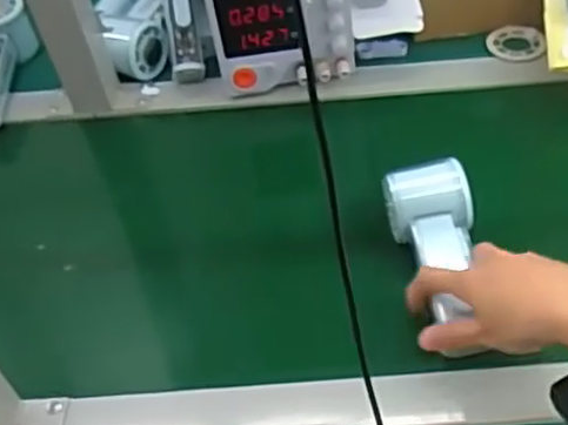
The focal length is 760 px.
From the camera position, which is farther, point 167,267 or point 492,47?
point 167,267

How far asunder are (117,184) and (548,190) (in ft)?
1.554

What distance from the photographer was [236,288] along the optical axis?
0.900m

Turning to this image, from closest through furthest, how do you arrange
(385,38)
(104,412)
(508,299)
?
(508,299)
(104,412)
(385,38)

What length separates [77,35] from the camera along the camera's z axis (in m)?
0.695

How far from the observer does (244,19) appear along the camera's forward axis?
676mm

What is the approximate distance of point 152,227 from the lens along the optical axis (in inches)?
34.76

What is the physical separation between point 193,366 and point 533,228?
42.9 cm

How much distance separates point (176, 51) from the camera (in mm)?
750

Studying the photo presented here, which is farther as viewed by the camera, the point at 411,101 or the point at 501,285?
the point at 411,101

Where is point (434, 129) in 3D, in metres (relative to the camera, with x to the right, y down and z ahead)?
(0.167, -0.092, 0.825)

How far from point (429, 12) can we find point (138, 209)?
0.385m

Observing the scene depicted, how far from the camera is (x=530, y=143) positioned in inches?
31.82

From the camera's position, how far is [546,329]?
396 mm

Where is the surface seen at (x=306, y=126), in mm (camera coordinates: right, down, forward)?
(26, -94, 820)

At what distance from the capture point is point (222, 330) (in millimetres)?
911

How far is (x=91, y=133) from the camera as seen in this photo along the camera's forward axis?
0.799 m

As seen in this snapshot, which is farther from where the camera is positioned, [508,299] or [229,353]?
[229,353]

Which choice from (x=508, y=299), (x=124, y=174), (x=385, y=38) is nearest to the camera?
(x=508, y=299)

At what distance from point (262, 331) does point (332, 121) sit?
263 millimetres

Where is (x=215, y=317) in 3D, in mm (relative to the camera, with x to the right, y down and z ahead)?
(-77, 122, 912)

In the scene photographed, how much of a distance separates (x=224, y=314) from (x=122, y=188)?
18.7 cm

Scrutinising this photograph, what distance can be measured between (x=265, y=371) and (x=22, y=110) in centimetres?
39.2
